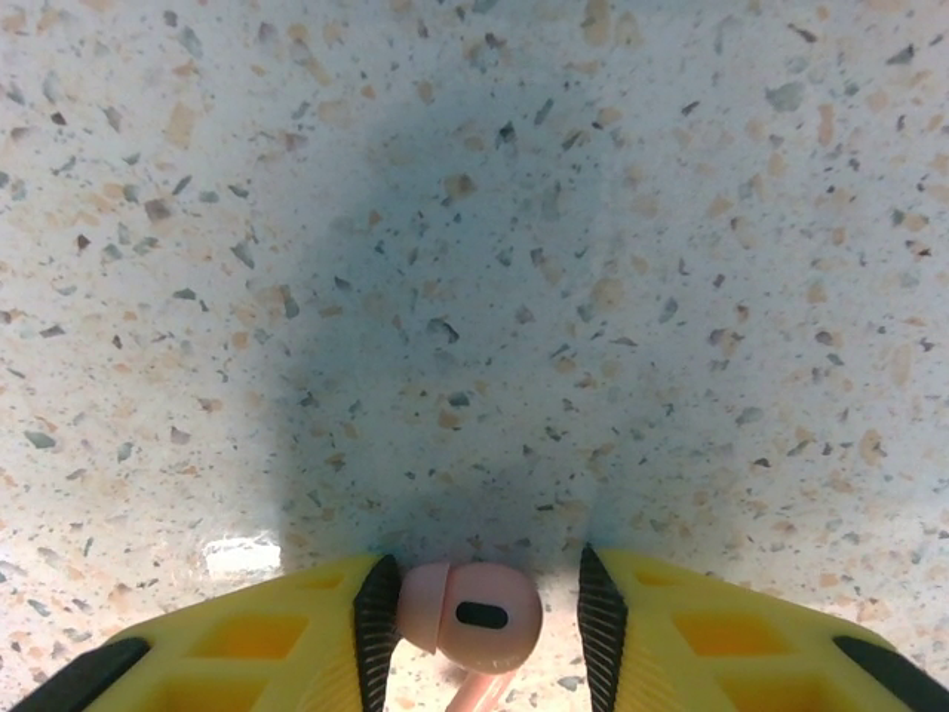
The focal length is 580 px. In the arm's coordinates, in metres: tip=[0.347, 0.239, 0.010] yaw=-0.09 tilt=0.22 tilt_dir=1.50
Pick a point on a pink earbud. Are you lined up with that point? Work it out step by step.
Pink earbud: at (476, 611)
Going straight down, the gripper lands at: (485, 577)
Gap right in the picture ≈ -0.001 m
Gap up in the picture ≈ -0.001 m
Picture right, in the arm's axes = (cos(yaw), sin(yaw)) = (cos(-0.09), sin(-0.09)) = (0.996, -0.090)
Picture up, in the arm's axes = (-sin(yaw), cos(yaw)) = (0.090, 0.996)
Move = gap right × picture right + gap up × picture up = -0.001 × (0.996, -0.090) + (-0.001) × (0.090, 0.996) = (-0.001, -0.001) m
Target = tip + move = (0.347, 0.239) + (-0.001, -0.001) = (0.346, 0.238) m
Distance to move = √((-0.001)² + (-0.001)²) = 0.001 m
Lined up (within 0.02 m)? 0.001 < 0.02, so yes
